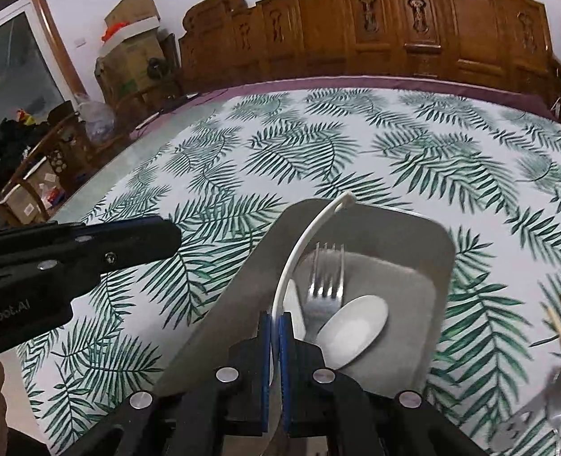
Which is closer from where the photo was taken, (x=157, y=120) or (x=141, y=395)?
(x=141, y=395)

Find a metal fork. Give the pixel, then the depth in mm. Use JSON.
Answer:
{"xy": [325, 282], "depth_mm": 203}

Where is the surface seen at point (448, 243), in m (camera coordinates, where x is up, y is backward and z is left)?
(-0.007, -0.146, -0.103)

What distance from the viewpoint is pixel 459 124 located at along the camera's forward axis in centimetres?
34.8

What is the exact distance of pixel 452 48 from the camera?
77.5cm

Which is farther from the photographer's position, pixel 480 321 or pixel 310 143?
pixel 310 143

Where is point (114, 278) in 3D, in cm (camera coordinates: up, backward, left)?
(-5.7, -28.9, 20.3)

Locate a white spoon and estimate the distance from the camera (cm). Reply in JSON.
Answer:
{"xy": [354, 327], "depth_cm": 15.7}

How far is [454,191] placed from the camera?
24.4 cm

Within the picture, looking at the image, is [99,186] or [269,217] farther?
[99,186]

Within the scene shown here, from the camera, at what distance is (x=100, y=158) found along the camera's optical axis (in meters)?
1.44

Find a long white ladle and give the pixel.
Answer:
(289, 267)

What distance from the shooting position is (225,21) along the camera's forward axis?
1.28 metres

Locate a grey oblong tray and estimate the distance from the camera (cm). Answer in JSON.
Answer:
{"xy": [442, 264], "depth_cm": 15.9}

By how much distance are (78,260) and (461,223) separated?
0.903ft

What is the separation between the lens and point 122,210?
41.9 cm

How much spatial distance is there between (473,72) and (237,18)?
1.24 m

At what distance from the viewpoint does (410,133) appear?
1.173ft

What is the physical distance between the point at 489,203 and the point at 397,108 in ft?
0.93

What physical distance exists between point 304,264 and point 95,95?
88.97 inches

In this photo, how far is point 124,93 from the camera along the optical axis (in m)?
1.51
